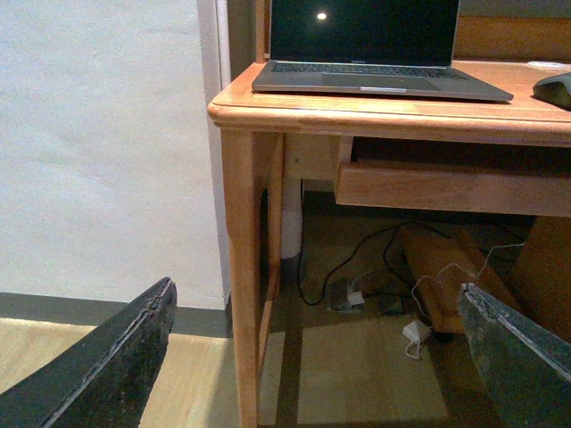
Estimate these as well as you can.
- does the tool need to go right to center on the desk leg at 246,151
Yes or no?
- no
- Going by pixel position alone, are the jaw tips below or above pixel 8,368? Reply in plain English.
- In the photo, the jaw tips are above pixel 8,368.
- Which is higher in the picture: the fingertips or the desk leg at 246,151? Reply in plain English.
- In the picture, the desk leg at 246,151 appears higher than the fingertips.
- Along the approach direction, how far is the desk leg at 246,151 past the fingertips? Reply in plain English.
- 11.9 in forward.
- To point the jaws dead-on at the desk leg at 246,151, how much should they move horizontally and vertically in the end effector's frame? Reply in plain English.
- Shift 2.0 in left and 2.5 in down.
